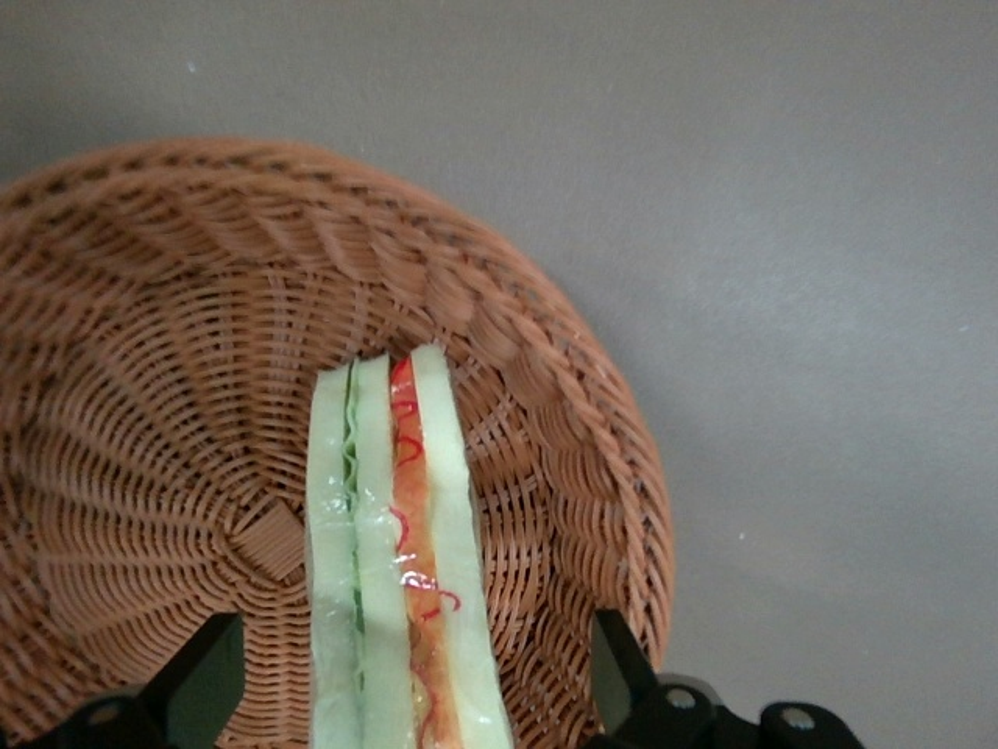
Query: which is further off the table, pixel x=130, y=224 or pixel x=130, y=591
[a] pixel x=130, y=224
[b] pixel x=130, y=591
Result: a
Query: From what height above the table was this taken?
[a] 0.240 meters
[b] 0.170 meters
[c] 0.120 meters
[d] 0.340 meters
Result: a
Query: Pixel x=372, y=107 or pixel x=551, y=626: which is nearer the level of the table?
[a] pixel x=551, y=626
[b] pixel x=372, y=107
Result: b
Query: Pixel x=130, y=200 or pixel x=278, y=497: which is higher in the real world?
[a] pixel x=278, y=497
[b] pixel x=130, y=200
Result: b
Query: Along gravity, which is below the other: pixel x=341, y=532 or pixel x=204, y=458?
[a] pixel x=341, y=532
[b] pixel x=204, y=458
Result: b
